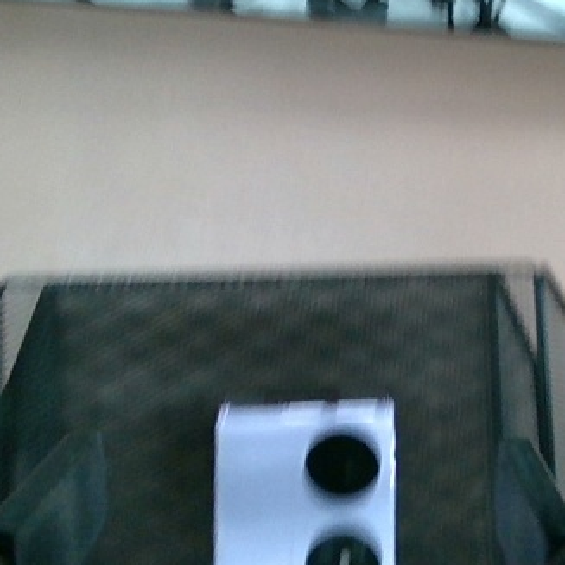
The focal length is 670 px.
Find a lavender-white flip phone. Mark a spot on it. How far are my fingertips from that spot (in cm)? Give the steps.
Where the fingertips would meet: pixel (305, 451), depth ≈ 16.4 cm
Lavender-white flip phone: pixel (306, 503), depth ≈ 27.2 cm
Forward = object depth - fingertip depth = 27.2 - 16.4 = 10.8 cm
Right of the fingertips ≈ -0.7 cm
Down from the fingertips ≈ 6.1 cm
Total distance = √(forward² + right² + down²) = √(10.8² + (-0.7)² + 6.1²) = 12.4 cm
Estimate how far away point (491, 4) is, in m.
0.41
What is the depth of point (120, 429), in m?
0.34
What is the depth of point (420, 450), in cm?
36.7
